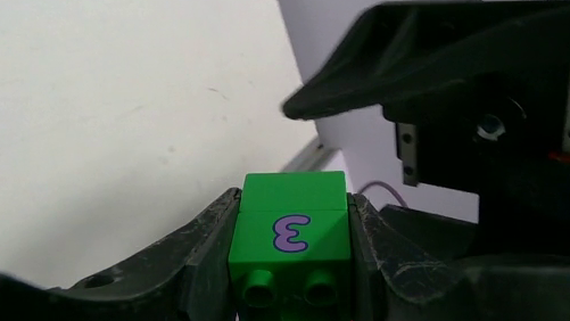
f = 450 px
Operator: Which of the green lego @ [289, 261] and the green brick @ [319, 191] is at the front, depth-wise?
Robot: green lego
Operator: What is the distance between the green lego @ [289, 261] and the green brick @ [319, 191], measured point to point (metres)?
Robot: 0.028
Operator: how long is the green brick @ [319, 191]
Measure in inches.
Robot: 1.2
